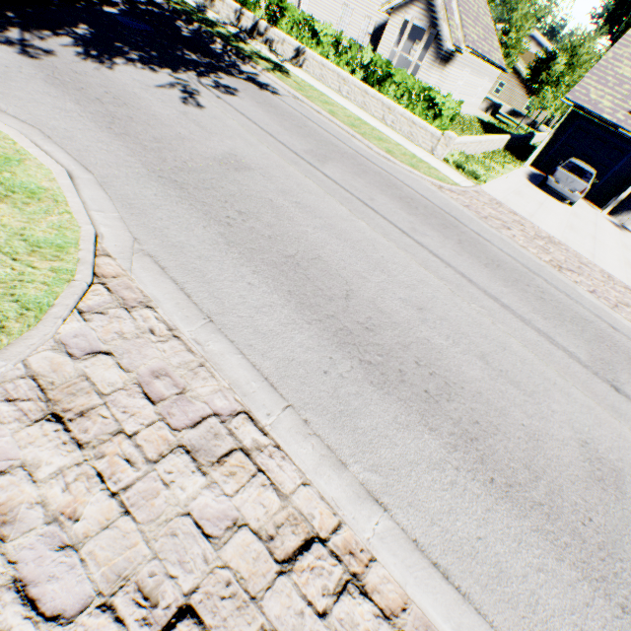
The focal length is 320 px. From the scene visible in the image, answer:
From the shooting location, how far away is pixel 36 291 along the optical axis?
3105 mm

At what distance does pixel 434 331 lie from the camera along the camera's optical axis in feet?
16.7

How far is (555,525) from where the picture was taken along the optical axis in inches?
139

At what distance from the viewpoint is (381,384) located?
3973 millimetres

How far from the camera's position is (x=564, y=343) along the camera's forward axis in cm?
638

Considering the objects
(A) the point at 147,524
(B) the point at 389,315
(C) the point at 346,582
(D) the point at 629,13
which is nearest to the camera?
(A) the point at 147,524

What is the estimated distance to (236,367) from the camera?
3402mm

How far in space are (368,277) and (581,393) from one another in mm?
4178

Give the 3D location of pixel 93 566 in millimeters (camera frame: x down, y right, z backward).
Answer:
(1639, -1452, -2061)

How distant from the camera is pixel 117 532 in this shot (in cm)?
221

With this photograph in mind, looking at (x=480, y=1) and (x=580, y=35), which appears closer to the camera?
(x=480, y=1)

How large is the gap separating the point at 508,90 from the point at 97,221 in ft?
194

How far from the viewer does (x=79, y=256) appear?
11.6 ft

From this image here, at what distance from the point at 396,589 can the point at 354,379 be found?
77.0 inches

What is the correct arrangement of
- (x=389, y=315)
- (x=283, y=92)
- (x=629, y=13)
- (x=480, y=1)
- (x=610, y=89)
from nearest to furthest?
1. (x=389, y=315)
2. (x=283, y=92)
3. (x=610, y=89)
4. (x=480, y=1)
5. (x=629, y=13)

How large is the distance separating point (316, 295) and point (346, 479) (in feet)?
8.21

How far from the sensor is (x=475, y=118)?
26.2 meters

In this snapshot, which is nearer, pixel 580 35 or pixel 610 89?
pixel 610 89

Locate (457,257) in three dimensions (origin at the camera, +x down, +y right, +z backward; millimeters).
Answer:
(-1324, 3270, -7242)

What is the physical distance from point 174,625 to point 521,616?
292 centimetres

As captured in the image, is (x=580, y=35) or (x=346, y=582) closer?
(x=346, y=582)

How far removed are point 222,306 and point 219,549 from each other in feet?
8.08

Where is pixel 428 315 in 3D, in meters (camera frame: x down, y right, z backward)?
(-0.01, 1.91, -5.34)
